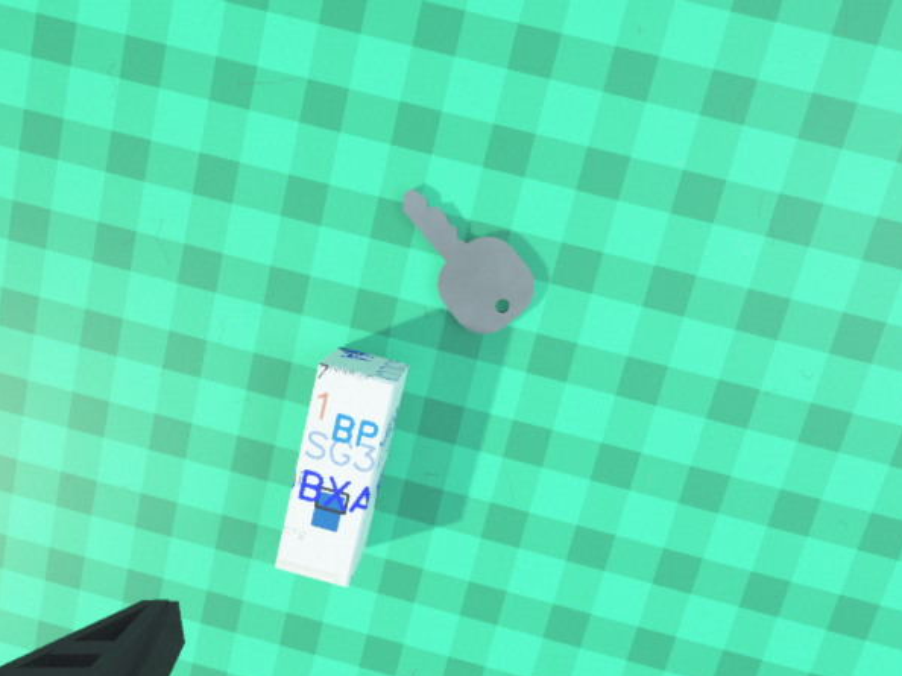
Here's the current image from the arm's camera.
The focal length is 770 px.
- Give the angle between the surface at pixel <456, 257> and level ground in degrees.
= 6
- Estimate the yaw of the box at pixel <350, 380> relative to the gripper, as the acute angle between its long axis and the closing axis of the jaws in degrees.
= 75
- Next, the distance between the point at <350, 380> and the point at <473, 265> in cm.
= 4.8
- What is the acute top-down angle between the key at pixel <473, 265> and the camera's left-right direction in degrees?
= 50
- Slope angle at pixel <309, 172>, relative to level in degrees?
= 0
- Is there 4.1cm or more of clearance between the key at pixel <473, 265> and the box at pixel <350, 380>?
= no
